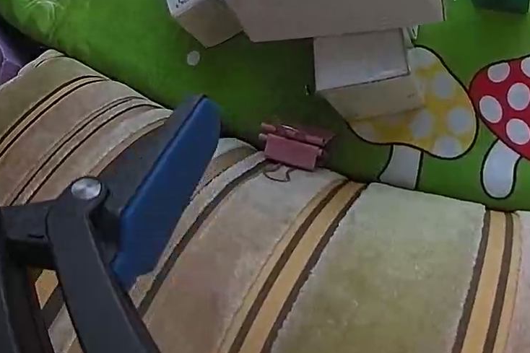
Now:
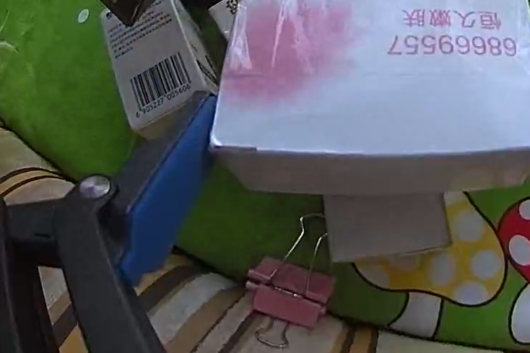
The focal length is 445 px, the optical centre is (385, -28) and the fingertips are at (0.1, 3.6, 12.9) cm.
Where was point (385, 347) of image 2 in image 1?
[372, 191]
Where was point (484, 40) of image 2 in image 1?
out of view
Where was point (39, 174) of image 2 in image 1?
[91, 79]
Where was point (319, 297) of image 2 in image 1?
[316, 140]
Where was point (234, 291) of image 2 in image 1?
[250, 148]
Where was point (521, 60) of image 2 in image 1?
out of view
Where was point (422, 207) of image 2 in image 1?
[384, 44]
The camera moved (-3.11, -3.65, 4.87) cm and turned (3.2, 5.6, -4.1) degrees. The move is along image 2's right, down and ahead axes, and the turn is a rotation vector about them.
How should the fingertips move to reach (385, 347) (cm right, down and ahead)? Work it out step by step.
Same point in image 1: (372, 191)
Lens distortion: too large to triangulate
Depth ≈ 12.2 cm
Right of the camera ≈ 0.0 cm
Down from the camera ≈ 14.1 cm
From the fingertips = (right, down, depth) − fingertips = (0.0, 14.1, 12.2) − (0.1, 3.6, 12.9) = (-0.1, 10.5, -0.7) cm
Between the fingers? no
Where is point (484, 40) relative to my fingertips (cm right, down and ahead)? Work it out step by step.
Same point in image 1: out of view, so can't triangulate
Depth ≈ 11.5 cm
Right of the camera = (x − centre x) × depth ÷ focal length = (484 − 385) × 11.5 ÷ 445 = 2.6 cm
Down from the camera = (y − centre y) × depth ÷ focal length = (40 − (-28)) × 11.5 ÷ 445 = 1.8 cm
From the fingertips = (right, down, depth) − fingertips = (2.6, 1.8, 11.5) − (0.1, 3.6, 12.9) = (2.5, -1.8, -1.4) cm
Between the fingers? no
